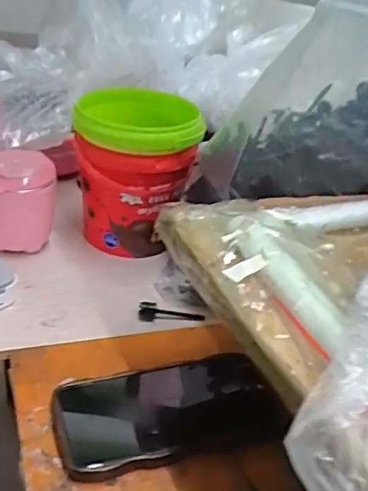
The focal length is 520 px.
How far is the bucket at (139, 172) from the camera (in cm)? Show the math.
Edges: (136, 87), (136, 258)
Real size ≈ 18.8 cm
Apparent size = 258 - 87 = 171 px
Distance = focal length * real size / apparent size = 520 * 18.8 / 171 = 57.2 cm
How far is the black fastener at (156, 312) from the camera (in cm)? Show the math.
Edges: (137, 315), (204, 315)
Real size ≈ 6.4 cm
Apparent size = 204 - 137 = 67 px
Distance = focal length * real size / apparent size = 520 * 6.4 / 67 = 49.7 cm
